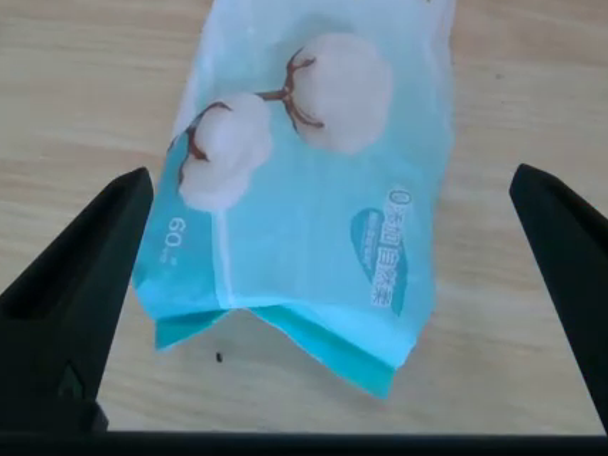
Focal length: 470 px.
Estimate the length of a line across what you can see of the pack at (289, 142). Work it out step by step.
True size: about 10.8 cm
Edges: (176, 117), (443, 176)
Size in pixels = sqrt((443 - 176)^2 + (176 - 117)^2) = 273 px
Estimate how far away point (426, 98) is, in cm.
17.6
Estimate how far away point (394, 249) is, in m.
0.158
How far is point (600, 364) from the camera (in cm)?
8.7
